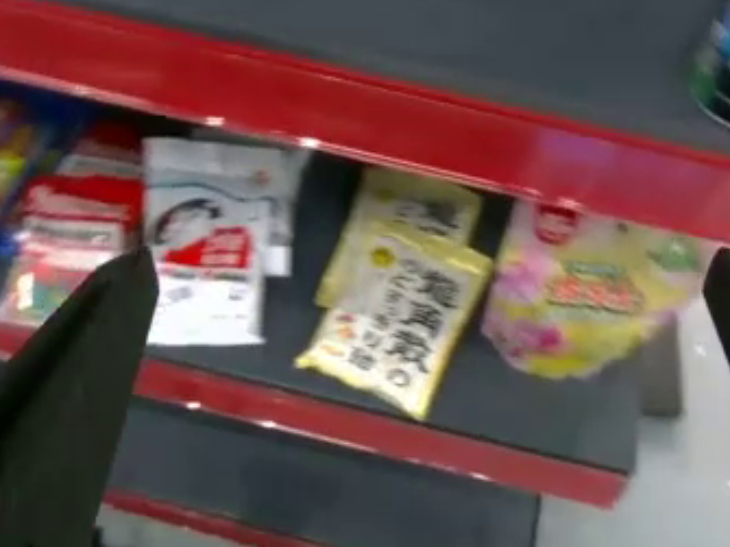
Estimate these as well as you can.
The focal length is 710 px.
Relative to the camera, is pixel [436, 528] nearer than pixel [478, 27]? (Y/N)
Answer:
N
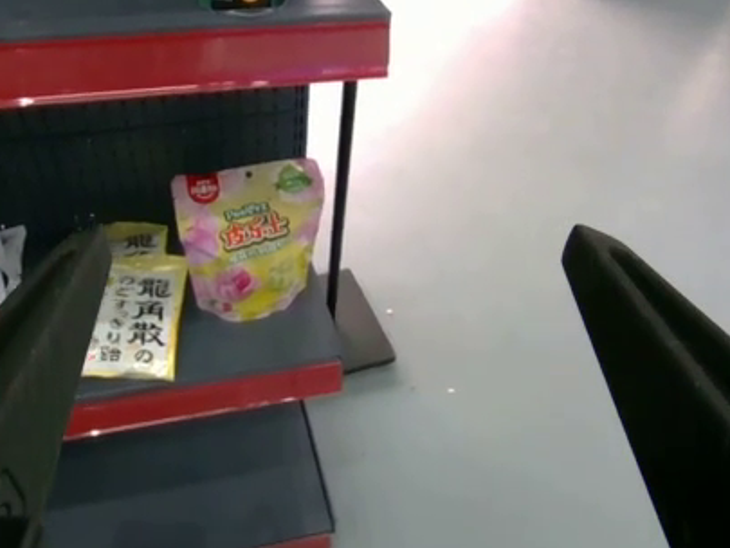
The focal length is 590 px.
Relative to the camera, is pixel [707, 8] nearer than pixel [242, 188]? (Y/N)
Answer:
N
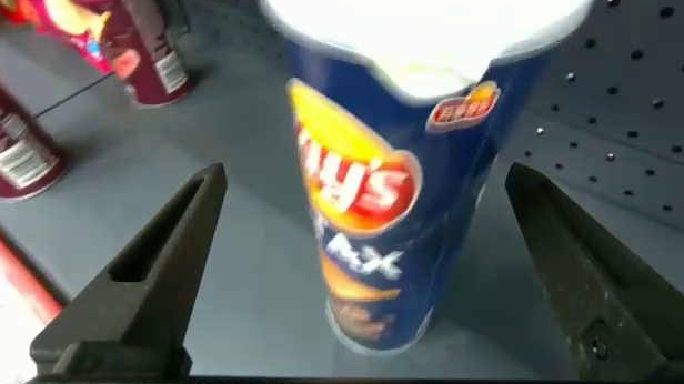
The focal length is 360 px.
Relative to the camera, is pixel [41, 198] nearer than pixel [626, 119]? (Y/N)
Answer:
N
